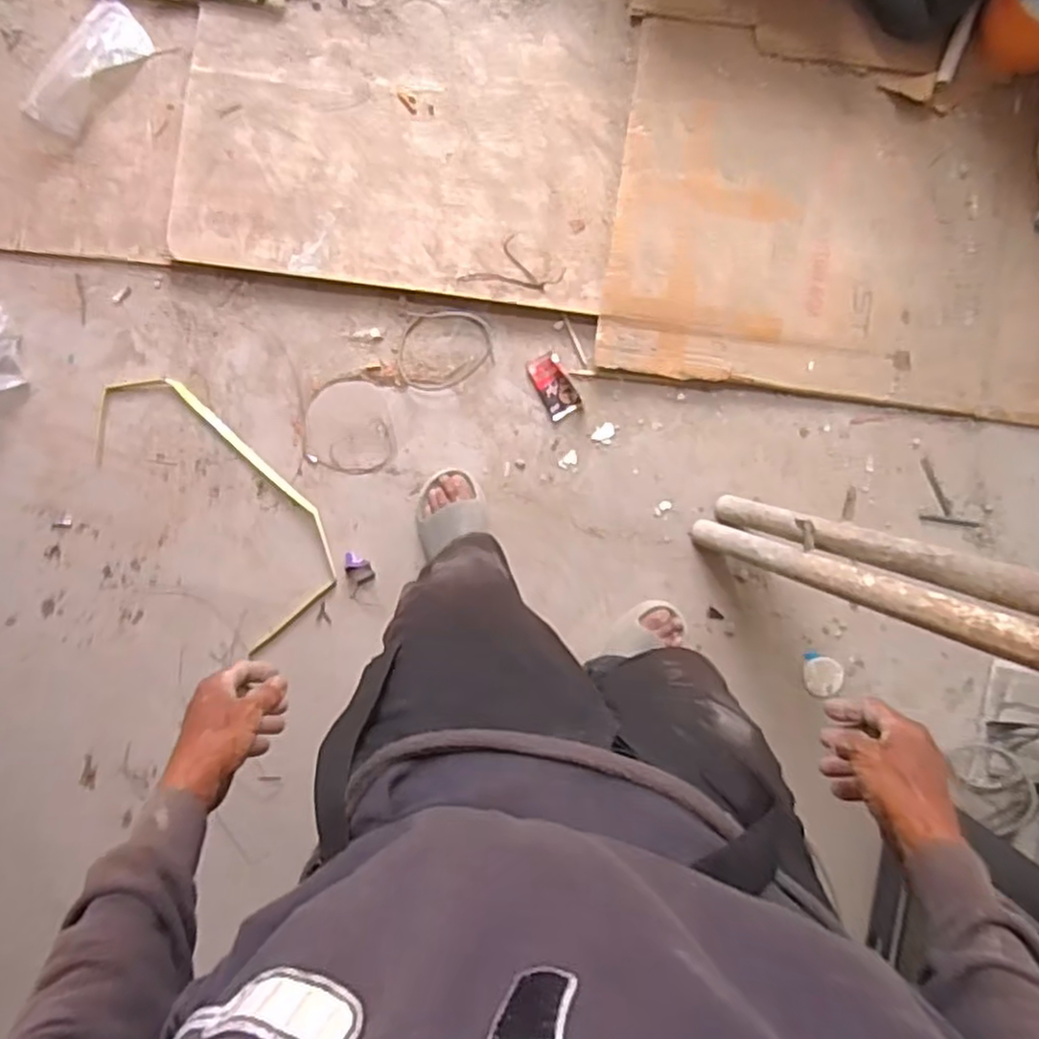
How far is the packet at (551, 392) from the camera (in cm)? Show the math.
Endpoints: (538, 356), (569, 416)
Physical size ≈ 11.2 cm
Size in pixels = sqrt((569 - 538)^2 + (416 - 356)^2) = 68 px
Focal length ≈ 710 px
Depth = focal length * physical size / size in pixels = 710 * 11.2 / 68 = 116.9 cm
